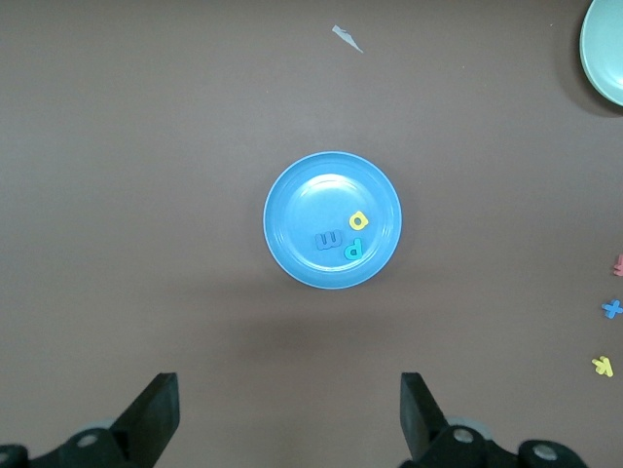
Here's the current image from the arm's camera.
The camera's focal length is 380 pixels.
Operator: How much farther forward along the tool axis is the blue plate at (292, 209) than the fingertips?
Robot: 39.6 centimeters.
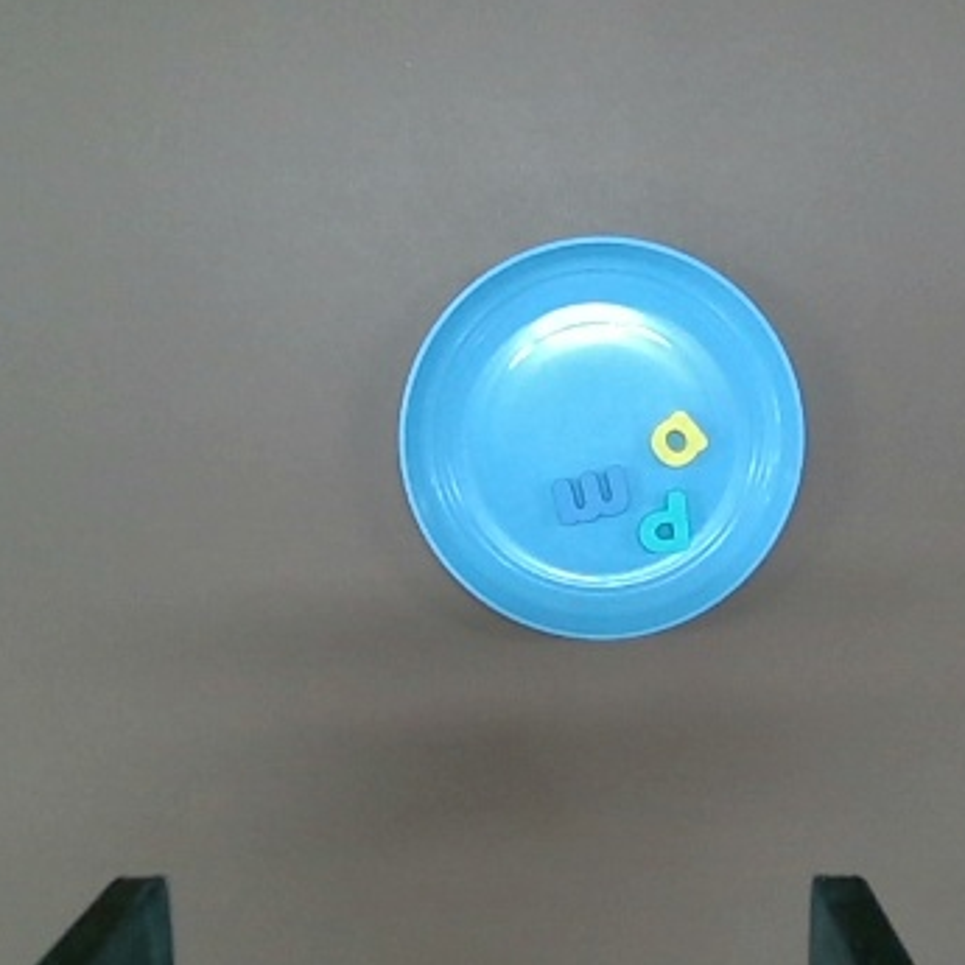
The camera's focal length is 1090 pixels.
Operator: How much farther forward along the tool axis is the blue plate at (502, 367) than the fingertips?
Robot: 38.6 centimeters.
